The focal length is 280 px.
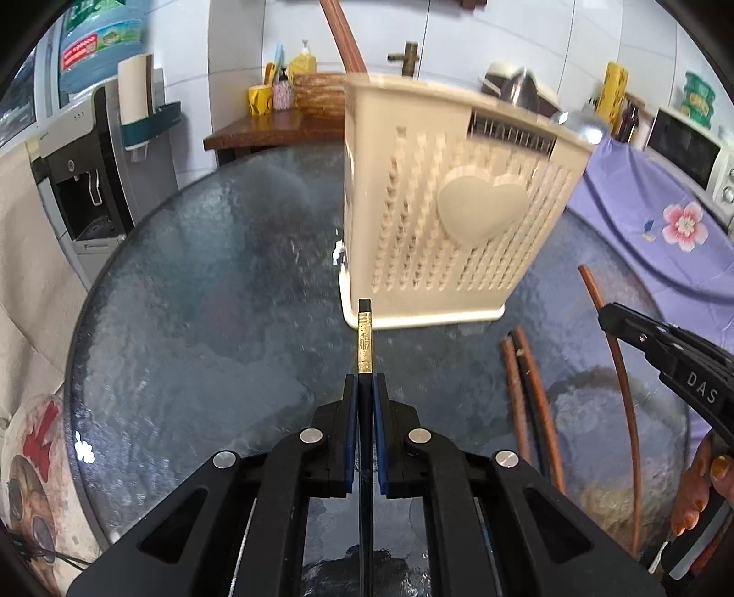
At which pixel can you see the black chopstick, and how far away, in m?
(365, 352), 0.134 m

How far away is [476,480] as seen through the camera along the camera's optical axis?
0.063m

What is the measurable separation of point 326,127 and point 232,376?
0.649 meters

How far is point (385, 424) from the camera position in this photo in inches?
3.33

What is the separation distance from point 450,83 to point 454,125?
3.490 ft

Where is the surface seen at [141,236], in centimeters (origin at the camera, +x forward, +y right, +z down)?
(25.8, -28.0, -9.0)

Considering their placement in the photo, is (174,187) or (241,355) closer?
(241,355)

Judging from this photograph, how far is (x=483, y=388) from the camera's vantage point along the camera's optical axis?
175mm

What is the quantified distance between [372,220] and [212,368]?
0.139m

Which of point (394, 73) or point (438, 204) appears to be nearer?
point (438, 204)

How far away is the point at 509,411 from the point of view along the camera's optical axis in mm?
164

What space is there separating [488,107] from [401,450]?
0.134 m

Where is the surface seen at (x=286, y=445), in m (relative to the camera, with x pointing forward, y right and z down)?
(0.073, -0.023, 0.040)

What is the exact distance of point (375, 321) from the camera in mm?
198

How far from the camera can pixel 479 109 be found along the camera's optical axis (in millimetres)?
89

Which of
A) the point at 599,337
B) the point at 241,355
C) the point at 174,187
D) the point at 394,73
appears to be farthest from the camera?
the point at 394,73

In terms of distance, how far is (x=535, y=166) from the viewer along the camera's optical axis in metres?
0.114

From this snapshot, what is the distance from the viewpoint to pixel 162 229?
26.8cm
